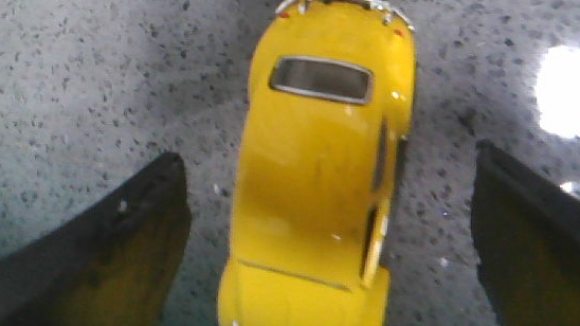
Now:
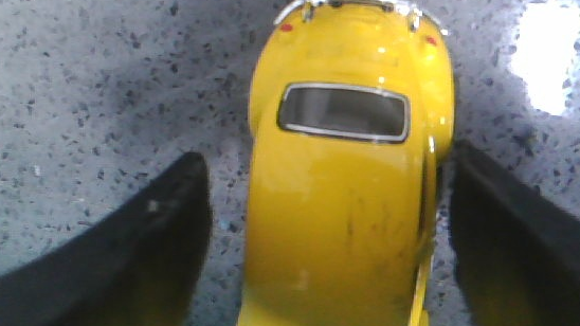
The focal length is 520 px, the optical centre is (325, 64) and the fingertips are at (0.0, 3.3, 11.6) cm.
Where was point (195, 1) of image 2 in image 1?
out of view
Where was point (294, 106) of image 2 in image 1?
[283, 72]
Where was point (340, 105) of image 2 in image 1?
[319, 73]
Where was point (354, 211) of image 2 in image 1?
[322, 155]
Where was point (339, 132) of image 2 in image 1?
[316, 94]
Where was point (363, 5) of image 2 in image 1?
[347, 3]
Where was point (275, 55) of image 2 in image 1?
[273, 37]
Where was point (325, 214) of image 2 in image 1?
[300, 158]
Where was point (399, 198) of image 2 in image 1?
[358, 147]
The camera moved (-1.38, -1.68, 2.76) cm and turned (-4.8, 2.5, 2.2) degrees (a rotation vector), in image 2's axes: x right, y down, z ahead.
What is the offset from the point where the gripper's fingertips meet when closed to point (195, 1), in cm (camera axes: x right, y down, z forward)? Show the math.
In image 1: out of view, so can't triangulate
Depth ~ 13.6 cm
Right of the camera = (x - centre x) * depth / focal length = (195 - 325) * 13.6 / 520 = -3.4 cm
Down from the camera = (y - centre y) * depth / focal length = (1 - 64) * 13.6 / 520 = -1.6 cm
Offset = (right, down, depth) - fingertips = (-3.4, -1.6, 13.6) - (0.0, 3.3, 11.6) = (-3.4, -4.9, 2.0) cm
Would the fingertips close on that exact spot? no
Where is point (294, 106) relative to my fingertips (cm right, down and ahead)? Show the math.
In image 1: (283, 72)
Lens distortion: small
Without the rotation = (283, 72) rotated by (4.8, -2.5, -2.2) degrees = (259, 30)
Shift in y = 30 - 106 = -76 px
Pixels from centre = 30 - 64 = -34 px
Depth = (focal length * move down - pixels from centre * move ahead) / shift = (520 * (-1.68) - (-34) * 2.76) / (-76) = (-873.6 - (-93.84)) / (-76) = -779.76 / (-76) = 10.3 cm
Right of the camera = (x - centre x) * depth / focal length = (294 - 325) * 10.3 / 520 = -0.6 cm
Down from the camera = (y - centre y) * depth / focal length = (106 - 64) * 10.3 / 520 = 0.8 cm
Offset = (right, down, depth) - fingertips = (-0.6, 0.8, 10.3) - (0.0, 3.3, 11.6) = (-0.6, -2.5, -1.3) cm
Would the fingertips close on that exact spot? no
